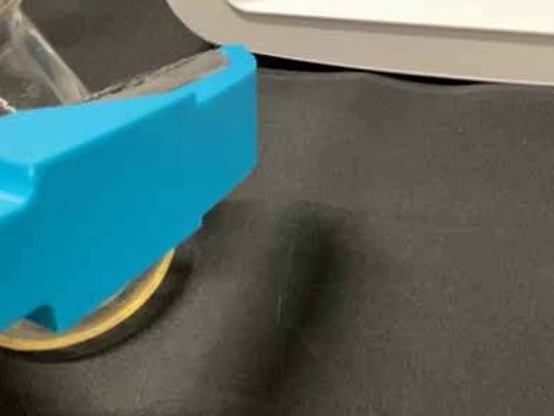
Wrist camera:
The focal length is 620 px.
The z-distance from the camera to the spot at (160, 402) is 0.187 m.
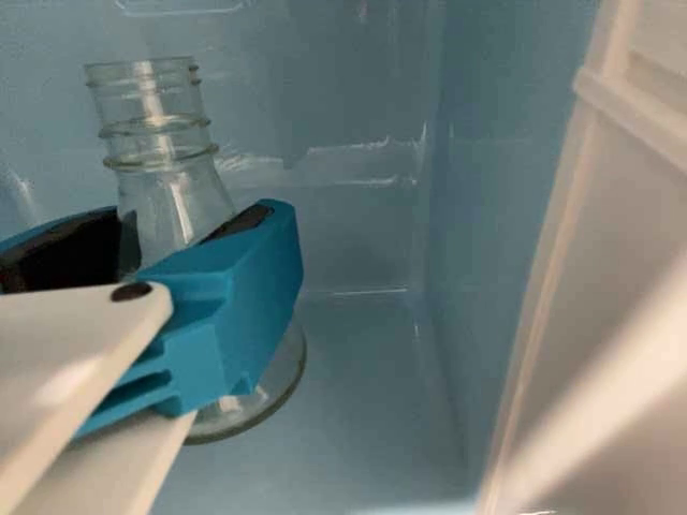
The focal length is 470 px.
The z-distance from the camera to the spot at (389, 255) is 0.248 m.
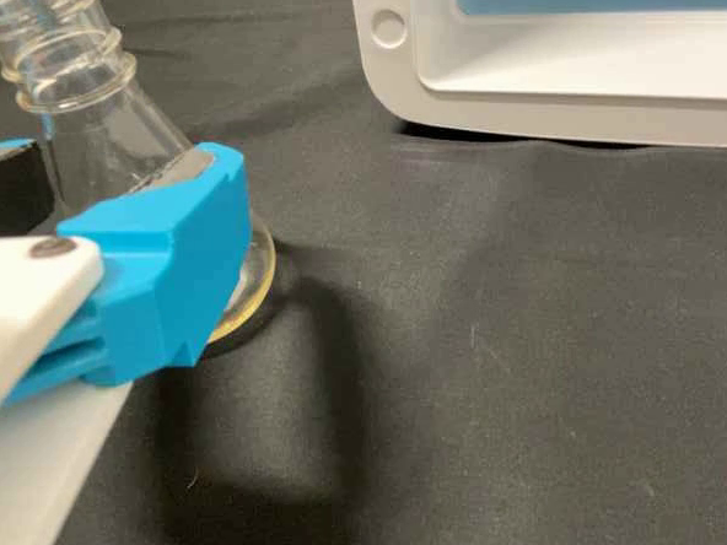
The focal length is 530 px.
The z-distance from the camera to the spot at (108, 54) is 0.166 m.
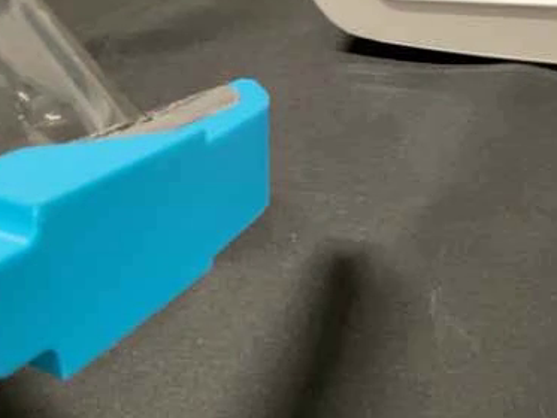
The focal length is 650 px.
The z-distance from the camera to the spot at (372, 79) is 0.292 m.
